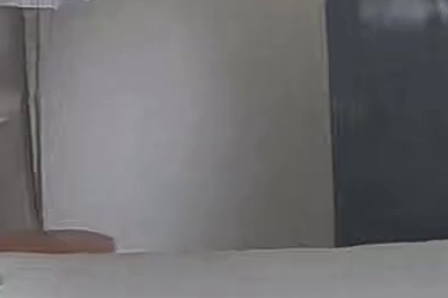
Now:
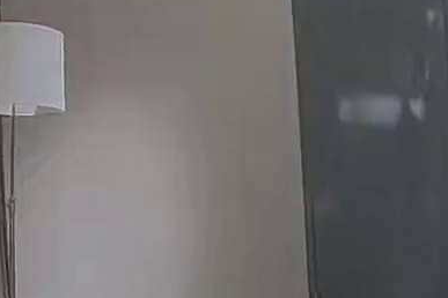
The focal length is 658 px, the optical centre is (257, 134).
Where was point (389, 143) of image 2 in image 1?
[414, 41]
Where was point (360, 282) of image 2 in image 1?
[385, 178]
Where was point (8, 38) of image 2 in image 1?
out of view
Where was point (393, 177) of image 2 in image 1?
[418, 72]
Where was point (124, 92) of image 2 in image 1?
out of view
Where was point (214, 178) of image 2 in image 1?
[239, 70]
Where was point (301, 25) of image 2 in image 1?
out of view
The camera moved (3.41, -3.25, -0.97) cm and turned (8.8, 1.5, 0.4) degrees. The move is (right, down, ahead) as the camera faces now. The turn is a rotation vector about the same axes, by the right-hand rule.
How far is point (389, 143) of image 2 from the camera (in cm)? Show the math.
In image 1: (414, 41)
Lens distortion: small
Without the rotation = (414, 41) rotated by (-8.8, -1.5, -0.4) degrees = (394, 142)
Shift in x = 394 − 389 = 5 px, too small to triangulate
Estimated depth ≈ 293.7 cm
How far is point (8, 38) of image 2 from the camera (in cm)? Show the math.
In image 1: out of view, so can't triangulate
Estimated depth ≈ 212.7 cm
